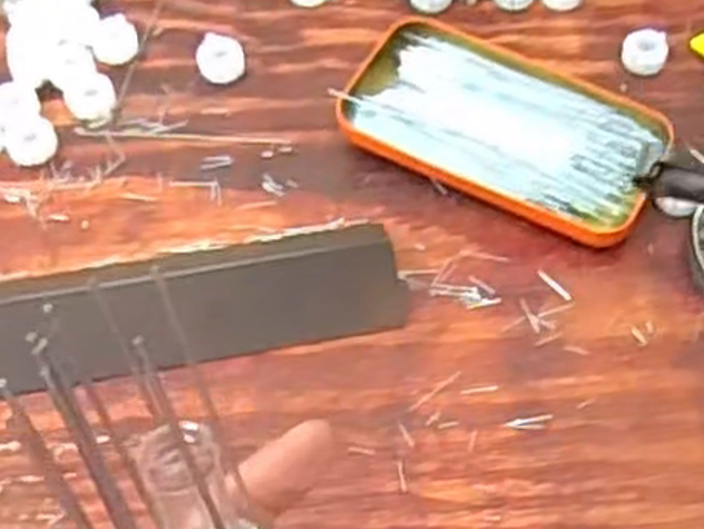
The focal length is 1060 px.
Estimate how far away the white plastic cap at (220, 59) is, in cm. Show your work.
Edge pixels: (220, 33), (220, 86)
True span ≈ 2.6 cm
Span in pixels = 86 - 33 = 53 px
Depth = focal length * true span / span in pixels = 1060 * 2.6 / 53 = 52.0 cm
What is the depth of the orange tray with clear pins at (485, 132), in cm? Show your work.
Edge pixels: (353, 76), (646, 202)
True span ≈ 14.8 cm
Span in pixels = sqrt((646 - 353)^2 + (202 - 76)^2) = 319 px
Depth = focal length * true span / span in pixels = 1060 * 14.8 / 319 = 49.2 cm
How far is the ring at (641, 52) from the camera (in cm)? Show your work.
Edge pixels: (644, 28), (644, 77)
True span ≈ 2.4 cm
Span in pixels = 77 - 28 = 49 px
Depth = focal length * true span / span in pixels = 1060 * 2.4 / 49 = 51.9 cm
